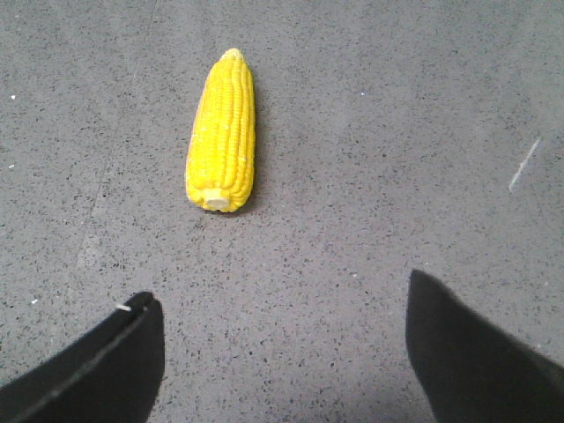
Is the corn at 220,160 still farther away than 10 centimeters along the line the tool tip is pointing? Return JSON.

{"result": true}

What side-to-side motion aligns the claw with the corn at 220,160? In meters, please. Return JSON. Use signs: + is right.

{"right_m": -0.047}

